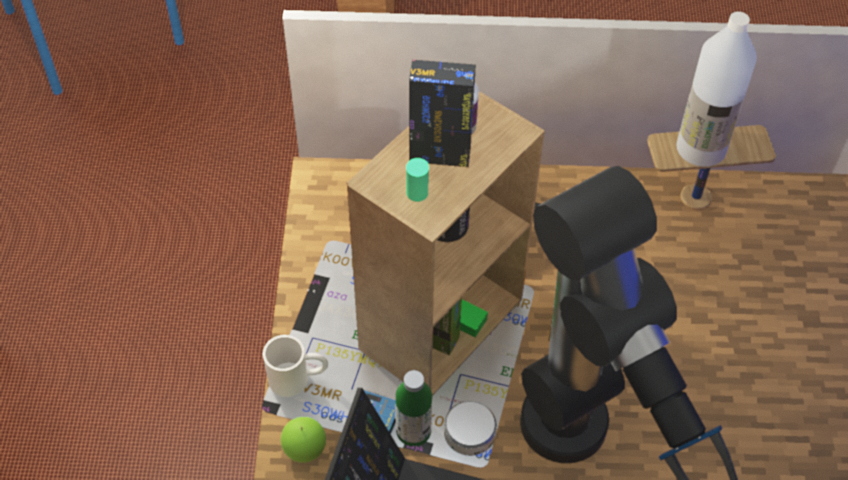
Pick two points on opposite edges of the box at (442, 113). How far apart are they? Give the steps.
Real size ≈ 8.5 cm
Edge pixels: (409, 111), (472, 115)
Apparent size = sqrt((472 - 409)^2 + (115 - 111)^2) = 63 px
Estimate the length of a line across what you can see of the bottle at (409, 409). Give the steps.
Real size ≈ 5.6 cm
Edge pixels: (395, 409), (431, 409)
Apparent size = 431 - 395 = 36 px
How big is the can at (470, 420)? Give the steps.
Real size ≈ 8.8 cm
Edge pixels: (470, 401), (470, 455)
Apparent size = 455 - 401 = 54 px
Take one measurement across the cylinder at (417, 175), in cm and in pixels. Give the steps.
Real size ≈ 6.2 cm
Edge pixels: (417, 158), (417, 201)
Apparent size = 201 - 158 = 43 px
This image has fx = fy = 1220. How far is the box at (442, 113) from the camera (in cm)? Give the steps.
Depth = focal length * real size / apparent size = 1220 * 8.5 / 63 = 164.6 cm
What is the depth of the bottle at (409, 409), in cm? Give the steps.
Depth = focal length * real size / apparent size = 1220 * 5.6 / 36 = 189.8 cm
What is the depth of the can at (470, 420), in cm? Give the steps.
Depth = focal length * real size / apparent size = 1220 * 8.8 / 54 = 198.8 cm
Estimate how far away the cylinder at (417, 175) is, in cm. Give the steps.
Depth = focal length * real size / apparent size = 1220 * 6.2 / 43 = 175.9 cm
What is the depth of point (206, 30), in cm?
363.5
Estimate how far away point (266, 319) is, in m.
3.05
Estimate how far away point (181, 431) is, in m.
2.87
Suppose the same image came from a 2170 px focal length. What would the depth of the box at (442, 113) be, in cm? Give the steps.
Depth = focal length * real size / apparent size = 2170 * 8.5 / 63 = 292.8 cm
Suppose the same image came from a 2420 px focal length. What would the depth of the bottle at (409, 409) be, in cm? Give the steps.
Depth = focal length * real size / apparent size = 2420 * 5.6 / 36 = 376.4 cm
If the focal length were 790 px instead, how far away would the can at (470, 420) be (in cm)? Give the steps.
Depth = focal length * real size / apparent size = 790 * 8.8 / 54 = 128.7 cm
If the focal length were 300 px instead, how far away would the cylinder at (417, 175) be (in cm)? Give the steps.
Depth = focal length * real size / apparent size = 300 * 6.2 / 43 = 43.3 cm
